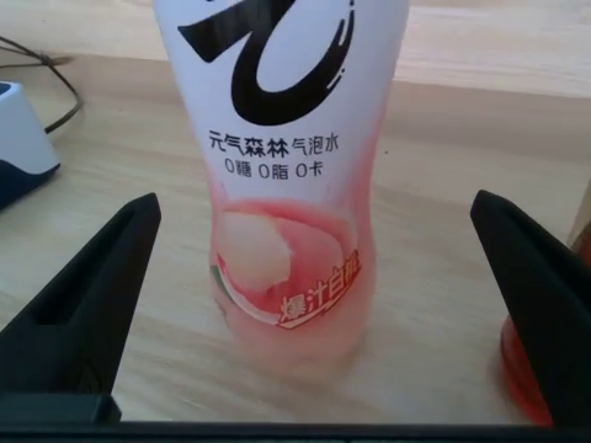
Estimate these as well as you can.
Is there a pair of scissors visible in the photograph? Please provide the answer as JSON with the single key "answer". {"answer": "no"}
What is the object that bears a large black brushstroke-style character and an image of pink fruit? It is a bottle of sparkling water.
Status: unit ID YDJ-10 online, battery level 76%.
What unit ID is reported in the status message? The reported unit ID is YDJ-10.
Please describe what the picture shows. A pink and white bottle with Chinese lettering and a peach design stands on a light wooden surface between two black gripper fingers, with parts of other objects visible at the left and right edges.
What's the z-distance of the pink-and-white bottle @ (281, 172) from the camera? Roughly is fine. Approx. 12 centimeters
